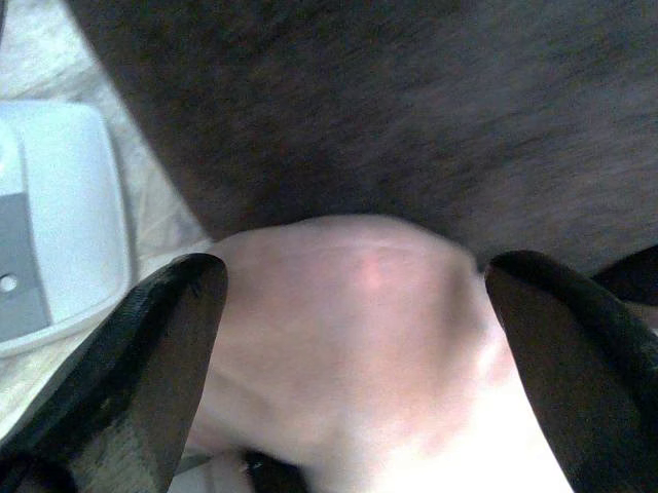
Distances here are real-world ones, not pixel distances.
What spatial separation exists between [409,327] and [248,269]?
0.140 feet

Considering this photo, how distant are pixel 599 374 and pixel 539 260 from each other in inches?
1.19

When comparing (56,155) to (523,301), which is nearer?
(523,301)

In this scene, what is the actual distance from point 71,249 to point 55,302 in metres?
0.05

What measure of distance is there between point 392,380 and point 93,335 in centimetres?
6.9

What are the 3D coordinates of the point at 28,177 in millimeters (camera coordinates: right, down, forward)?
(-267, -58, 364)

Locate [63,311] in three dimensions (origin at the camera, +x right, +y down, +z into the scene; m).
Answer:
(-0.226, 0.058, 0.347)

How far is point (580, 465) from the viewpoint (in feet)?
0.23

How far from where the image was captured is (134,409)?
5.9cm

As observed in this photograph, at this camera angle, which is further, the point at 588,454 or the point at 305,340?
the point at 305,340

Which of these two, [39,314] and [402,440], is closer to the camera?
[402,440]

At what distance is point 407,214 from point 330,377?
1.77 inches

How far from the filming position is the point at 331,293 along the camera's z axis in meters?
0.10

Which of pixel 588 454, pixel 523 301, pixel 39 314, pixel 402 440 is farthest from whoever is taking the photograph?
pixel 39 314

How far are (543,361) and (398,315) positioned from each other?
0.03 meters

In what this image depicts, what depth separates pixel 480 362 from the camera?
110 millimetres

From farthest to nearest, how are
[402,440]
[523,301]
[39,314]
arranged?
[39,314] → [402,440] → [523,301]

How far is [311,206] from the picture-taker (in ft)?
0.34

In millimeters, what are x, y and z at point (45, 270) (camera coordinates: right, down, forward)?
(-241, 24, 348)

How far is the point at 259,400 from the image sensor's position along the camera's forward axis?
110 mm

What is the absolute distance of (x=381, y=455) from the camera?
0.11 metres

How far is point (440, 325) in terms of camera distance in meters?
0.11

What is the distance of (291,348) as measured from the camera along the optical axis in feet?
0.34
